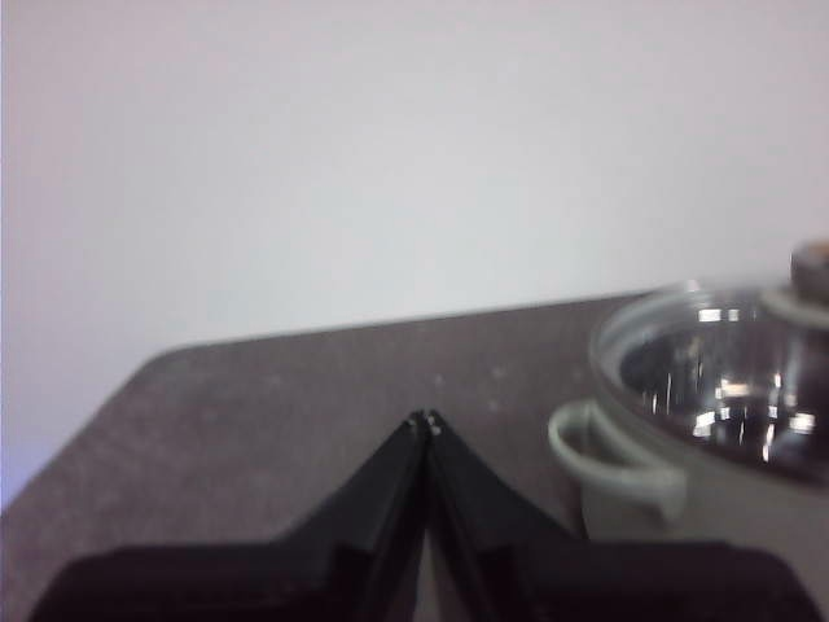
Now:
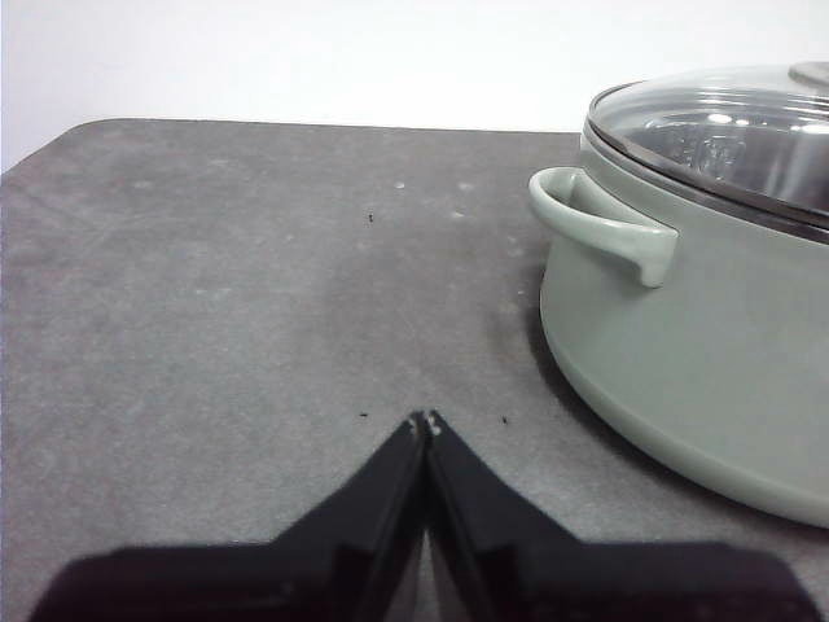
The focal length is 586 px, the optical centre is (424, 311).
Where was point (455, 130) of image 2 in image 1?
[483, 312]
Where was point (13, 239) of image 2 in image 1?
[100, 490]
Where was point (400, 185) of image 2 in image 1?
[438, 381]
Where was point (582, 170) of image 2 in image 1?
[594, 403]
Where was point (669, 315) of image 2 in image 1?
hidden
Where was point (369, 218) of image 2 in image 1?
hidden
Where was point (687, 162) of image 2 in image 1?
[694, 362]
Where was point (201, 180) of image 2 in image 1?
[260, 402]
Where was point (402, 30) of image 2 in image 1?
[423, 238]
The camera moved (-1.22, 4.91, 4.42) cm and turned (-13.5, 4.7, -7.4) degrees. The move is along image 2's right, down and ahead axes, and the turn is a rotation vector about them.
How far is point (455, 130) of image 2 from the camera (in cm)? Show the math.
Match in image 1: (483, 312)
Lens distortion: small
Without the rotation = (483, 312) rotated by (13.5, -4.7, 7.4) degrees = (444, 177)
Disparity in y = 177 − 130 = 47 px
Pixels from centre = 177 − 311 = -134 px
Depth = (focal length × move down − pixels from centre × move ahead) / disparity = (586 × 4.91 − (-134) × 4.42) / 47 = (2877.26 − (-592.28)) / 47 = 3469.54 / 47 = 73.8 cm
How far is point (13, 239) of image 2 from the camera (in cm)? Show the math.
Match in image 1: (100, 490)
Lens distortion: small
Without the rotation = (100, 490) rotated by (13.5, -4.7, 7.4) degrees = (35, 306)
Disparity in y = 306 − 239 = 67 px
Pixels from centre = 306 − 311 = -5 px
Depth = (focal length × move down − pixels from centre × move ahead) / disparity = (586 × 4.91 − (-5) × 4.42) / 67 = (2877.26 − (-22.1)) / 67 = 2899.36 / 67 = 43.3 cm
